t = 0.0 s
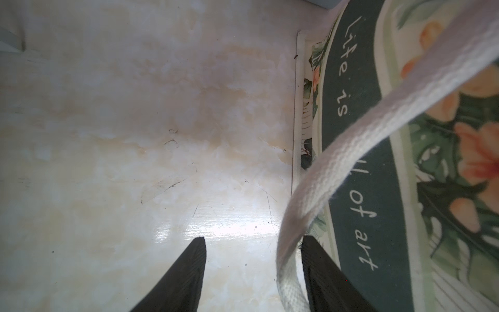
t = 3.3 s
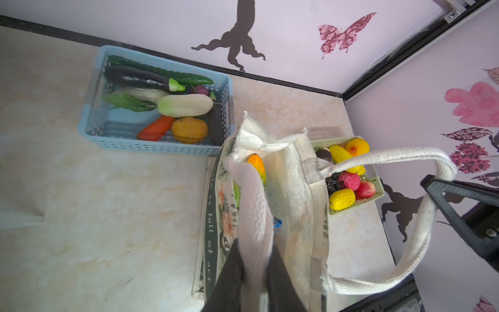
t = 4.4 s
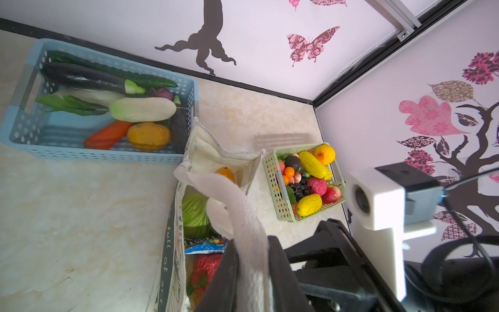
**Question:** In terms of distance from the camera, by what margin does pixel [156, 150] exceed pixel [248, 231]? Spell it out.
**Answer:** thirty-two centimetres

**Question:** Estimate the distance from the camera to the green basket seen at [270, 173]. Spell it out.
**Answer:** fifty-five centimetres

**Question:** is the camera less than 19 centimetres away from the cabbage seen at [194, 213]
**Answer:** nope

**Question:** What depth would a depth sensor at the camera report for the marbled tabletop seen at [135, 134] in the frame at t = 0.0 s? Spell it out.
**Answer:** nineteen centimetres

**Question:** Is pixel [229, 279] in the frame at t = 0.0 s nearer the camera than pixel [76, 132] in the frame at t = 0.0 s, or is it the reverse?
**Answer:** pixel [76, 132] in the frame at t = 0.0 s

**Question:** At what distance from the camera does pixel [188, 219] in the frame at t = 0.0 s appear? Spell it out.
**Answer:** twenty-one centimetres

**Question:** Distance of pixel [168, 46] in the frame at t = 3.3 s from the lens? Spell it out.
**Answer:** fifty-three centimetres

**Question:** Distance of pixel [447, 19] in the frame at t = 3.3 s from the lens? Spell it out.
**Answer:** fifty-four centimetres

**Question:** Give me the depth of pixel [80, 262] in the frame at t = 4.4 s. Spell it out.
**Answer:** thirty-one centimetres

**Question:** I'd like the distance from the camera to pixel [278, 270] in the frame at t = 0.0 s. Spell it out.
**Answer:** ten centimetres

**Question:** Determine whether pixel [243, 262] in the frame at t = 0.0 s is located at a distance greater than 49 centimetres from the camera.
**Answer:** nope

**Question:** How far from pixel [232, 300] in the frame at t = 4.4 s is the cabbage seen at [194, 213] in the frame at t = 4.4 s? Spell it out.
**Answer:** thirty-three centimetres

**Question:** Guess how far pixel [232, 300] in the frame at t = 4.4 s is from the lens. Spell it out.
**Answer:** six centimetres

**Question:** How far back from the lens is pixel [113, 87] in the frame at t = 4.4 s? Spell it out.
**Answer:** thirty-eight centimetres

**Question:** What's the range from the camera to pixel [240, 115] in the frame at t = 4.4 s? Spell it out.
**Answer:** sixty-two centimetres

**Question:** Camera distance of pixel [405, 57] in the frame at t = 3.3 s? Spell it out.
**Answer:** sixty-six centimetres

